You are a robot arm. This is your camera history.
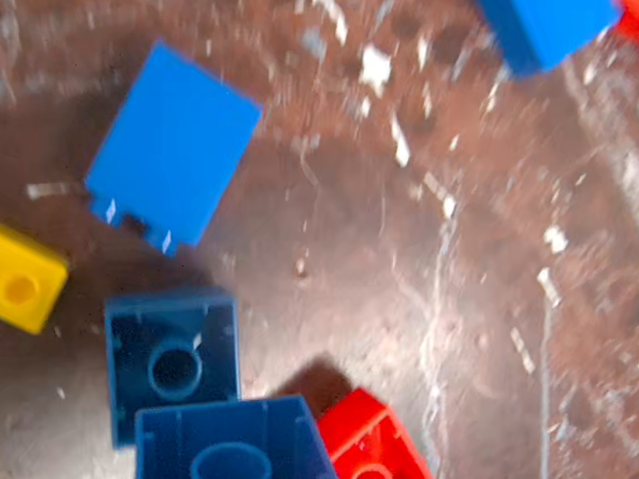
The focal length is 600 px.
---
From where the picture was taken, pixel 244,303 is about 17.3 cm away.
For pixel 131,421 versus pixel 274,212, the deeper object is pixel 274,212.
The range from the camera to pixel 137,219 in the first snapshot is 16.0 cm.
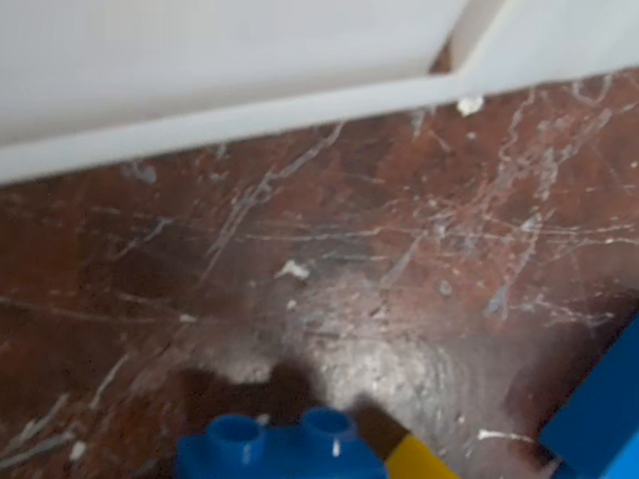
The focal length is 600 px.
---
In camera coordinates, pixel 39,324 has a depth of 8.7 cm.
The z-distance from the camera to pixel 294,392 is 10.8 cm.
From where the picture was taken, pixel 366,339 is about 11.2 cm away.
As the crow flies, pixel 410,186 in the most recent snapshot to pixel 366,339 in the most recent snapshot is 2.7 cm.
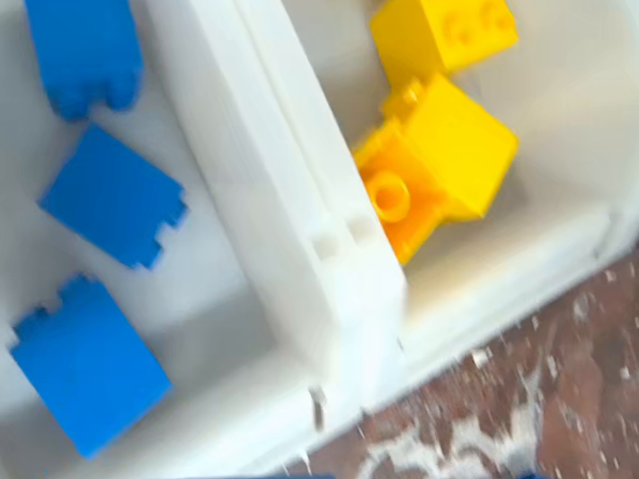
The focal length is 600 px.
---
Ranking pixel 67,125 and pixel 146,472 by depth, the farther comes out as pixel 67,125.
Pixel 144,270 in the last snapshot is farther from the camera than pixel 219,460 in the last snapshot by 3.4 cm.
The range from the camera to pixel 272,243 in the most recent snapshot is 17.4 cm.
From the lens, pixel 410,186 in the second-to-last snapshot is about 10.9 cm away.
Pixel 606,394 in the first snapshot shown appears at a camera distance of 22.3 cm.
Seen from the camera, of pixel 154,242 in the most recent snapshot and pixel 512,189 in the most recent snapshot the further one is pixel 512,189 in the most recent snapshot.
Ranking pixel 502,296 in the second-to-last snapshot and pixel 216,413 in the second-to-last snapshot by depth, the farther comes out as pixel 502,296 in the second-to-last snapshot.
